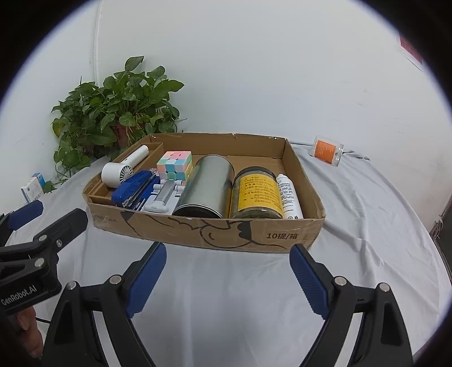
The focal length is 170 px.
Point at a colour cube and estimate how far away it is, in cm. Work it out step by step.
Position in the image: (175, 165)
Edges: (156, 165), (192, 165)
Span in the image = 192 - 156 = 36 px
Physical span ≈ 7.7 cm
Depth = focal length * physical span / span in the image = 170 * 7.7 / 36 = 36.4 cm
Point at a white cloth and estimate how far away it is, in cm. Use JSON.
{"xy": [219, 308], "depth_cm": 20.0}
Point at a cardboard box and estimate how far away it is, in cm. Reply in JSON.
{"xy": [273, 153], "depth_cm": 56.1}
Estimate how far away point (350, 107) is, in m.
0.598
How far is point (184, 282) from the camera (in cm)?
23.1
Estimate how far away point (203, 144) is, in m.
0.549
